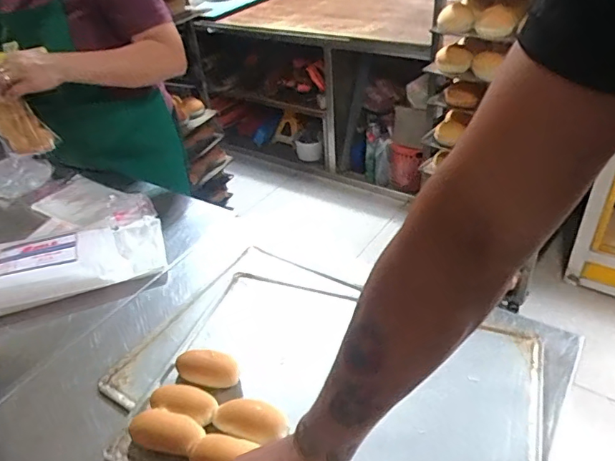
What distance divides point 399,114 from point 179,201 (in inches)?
49.51

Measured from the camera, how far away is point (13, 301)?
721mm

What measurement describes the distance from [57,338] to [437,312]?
1.869 feet

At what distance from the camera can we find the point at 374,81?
202.3 cm

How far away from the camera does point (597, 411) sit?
4.340 ft

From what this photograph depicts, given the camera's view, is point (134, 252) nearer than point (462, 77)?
Yes

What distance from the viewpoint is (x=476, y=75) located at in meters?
1.219

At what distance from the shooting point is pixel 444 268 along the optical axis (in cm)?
34.1

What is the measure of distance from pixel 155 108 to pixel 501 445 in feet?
3.071

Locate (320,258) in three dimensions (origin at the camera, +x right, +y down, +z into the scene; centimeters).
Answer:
(5.0, 11.0, 193.0)

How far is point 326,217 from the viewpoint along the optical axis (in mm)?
2064

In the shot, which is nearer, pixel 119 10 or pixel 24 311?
pixel 24 311

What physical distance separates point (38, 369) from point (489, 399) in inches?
22.64

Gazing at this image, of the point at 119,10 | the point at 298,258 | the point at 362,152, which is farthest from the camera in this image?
the point at 362,152

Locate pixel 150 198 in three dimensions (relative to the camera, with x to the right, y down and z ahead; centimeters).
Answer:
(-29.3, -6.0, 92.5)

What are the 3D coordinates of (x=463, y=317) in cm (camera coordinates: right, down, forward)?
(11.3, 6.3, 35.9)

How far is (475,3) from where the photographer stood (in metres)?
1.176

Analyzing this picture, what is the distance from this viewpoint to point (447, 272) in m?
0.342

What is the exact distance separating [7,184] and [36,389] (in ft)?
1.721

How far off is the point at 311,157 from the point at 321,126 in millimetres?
198

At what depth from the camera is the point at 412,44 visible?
175.4cm

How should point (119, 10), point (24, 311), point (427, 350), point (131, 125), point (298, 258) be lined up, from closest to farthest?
point (427, 350) < point (24, 311) < point (119, 10) < point (131, 125) < point (298, 258)

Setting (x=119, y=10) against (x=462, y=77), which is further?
(x=462, y=77)
